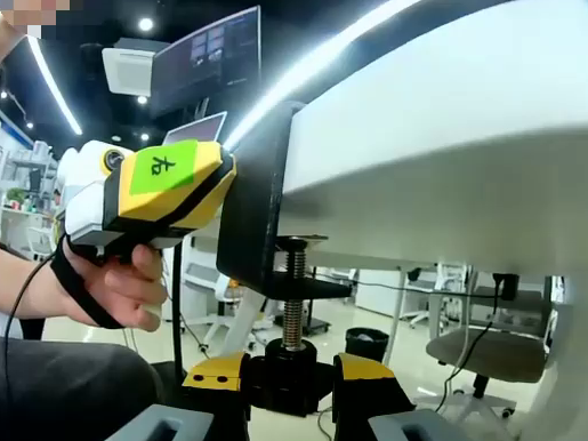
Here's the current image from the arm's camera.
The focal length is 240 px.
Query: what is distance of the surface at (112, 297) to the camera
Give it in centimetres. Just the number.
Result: 14.6
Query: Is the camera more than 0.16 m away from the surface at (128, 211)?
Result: Nope
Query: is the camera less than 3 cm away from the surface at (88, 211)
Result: Nope
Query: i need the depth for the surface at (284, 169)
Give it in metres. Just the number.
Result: 0.064
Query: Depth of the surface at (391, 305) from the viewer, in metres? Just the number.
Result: 1.944
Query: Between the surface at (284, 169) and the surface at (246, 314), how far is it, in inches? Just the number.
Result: 24.2
